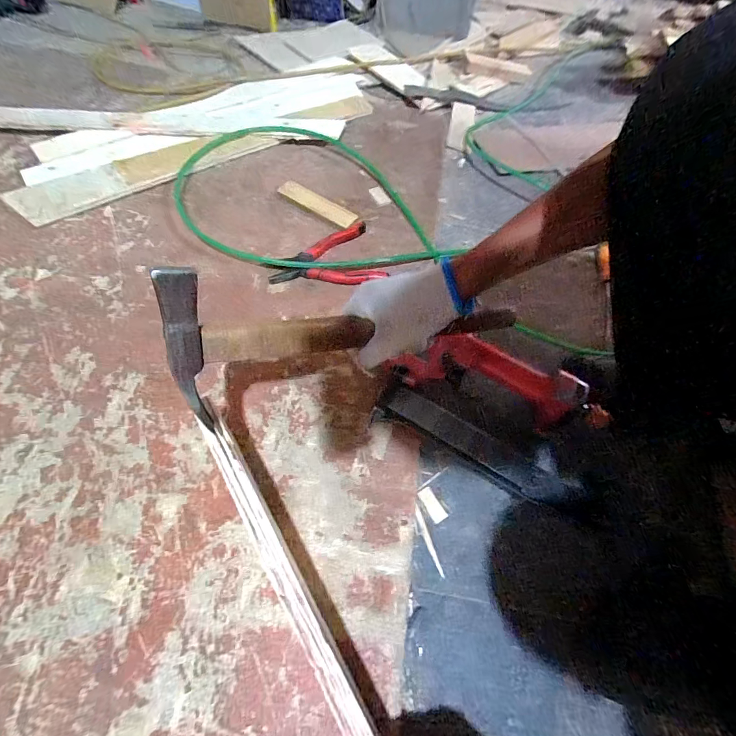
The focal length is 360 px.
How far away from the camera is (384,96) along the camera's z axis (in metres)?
0.869

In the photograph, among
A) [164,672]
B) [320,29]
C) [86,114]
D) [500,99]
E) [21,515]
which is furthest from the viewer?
[320,29]

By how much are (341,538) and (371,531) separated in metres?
0.033

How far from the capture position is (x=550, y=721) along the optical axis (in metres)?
0.350

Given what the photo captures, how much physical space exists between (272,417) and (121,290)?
312 millimetres

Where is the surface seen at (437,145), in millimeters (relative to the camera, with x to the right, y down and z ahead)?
(151, -485, 795)

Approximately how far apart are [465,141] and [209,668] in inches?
38.25

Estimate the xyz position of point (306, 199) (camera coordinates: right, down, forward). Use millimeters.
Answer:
(-110, -299, 646)

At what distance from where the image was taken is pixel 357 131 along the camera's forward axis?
30.69 inches

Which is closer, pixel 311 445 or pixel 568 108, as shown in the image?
pixel 311 445

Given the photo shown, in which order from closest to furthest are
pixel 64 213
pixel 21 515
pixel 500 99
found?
1. pixel 21 515
2. pixel 64 213
3. pixel 500 99

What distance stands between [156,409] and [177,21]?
1.289 meters

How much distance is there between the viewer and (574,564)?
0.418m

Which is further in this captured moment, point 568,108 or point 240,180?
point 568,108

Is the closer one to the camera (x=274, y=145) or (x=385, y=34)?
(x=274, y=145)

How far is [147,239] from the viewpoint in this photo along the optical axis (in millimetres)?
592

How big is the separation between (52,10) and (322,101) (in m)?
0.924

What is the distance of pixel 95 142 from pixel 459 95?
802mm

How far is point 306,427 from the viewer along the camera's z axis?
455 millimetres

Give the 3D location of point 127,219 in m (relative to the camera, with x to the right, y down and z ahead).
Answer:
(-0.404, -0.250, 0.612)

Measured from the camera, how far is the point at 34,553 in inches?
14.51

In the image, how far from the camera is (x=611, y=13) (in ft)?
3.823

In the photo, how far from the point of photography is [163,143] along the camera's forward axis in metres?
0.700
